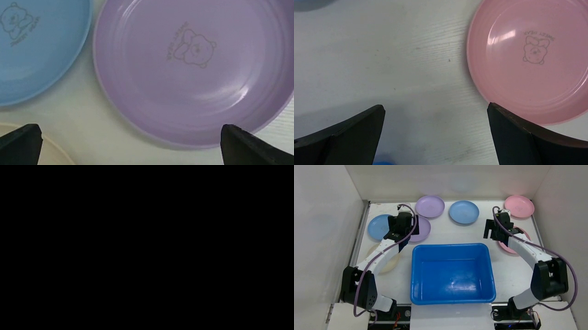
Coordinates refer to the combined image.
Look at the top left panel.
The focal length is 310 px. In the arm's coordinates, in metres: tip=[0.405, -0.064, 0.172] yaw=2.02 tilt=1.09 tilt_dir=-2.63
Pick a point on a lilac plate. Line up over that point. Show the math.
Lilac plate: pixel (200, 46)
Going straight down, the gripper lands at: (161, 145)
Gap right in the picture ≈ 0.041 m
Gap up in the picture ≈ 0.097 m
Picture right, in the arm's axes = (cos(yaw), sin(yaw)) = (cos(2.02), sin(2.02)) = (-0.434, 0.901)
Picture up, in the arm's axes = (-sin(yaw), cos(yaw)) = (-0.901, -0.434)
Move = gap right × picture right + gap up × picture up = 0.041 × (-0.434, 0.901) + 0.097 × (-0.901, -0.434) = (-0.105, -0.005) m
New position = tip + move = (0.405, -0.064) + (-0.105, -0.005) = (0.300, -0.069) m
Length of the move = √((-0.105)² + (-0.005)²) = 0.105 m
Lined up before the move (within 0.02 m)? 0.105 ≥ 0.02, so no
